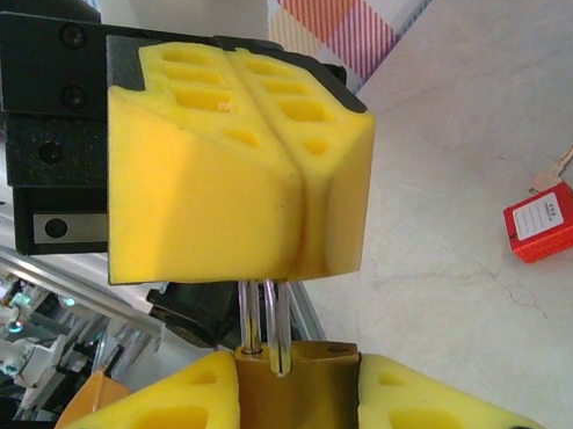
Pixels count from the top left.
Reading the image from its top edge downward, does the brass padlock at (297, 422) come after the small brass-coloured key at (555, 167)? Yes.
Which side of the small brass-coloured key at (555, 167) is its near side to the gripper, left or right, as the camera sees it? Left.
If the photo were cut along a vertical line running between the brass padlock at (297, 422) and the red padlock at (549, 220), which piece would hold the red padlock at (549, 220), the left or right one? Right.
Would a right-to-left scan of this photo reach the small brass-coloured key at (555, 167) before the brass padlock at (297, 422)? Yes.
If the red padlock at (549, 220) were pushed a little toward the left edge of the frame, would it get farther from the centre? No.
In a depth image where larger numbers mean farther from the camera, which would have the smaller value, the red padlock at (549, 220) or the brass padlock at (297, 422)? The brass padlock.
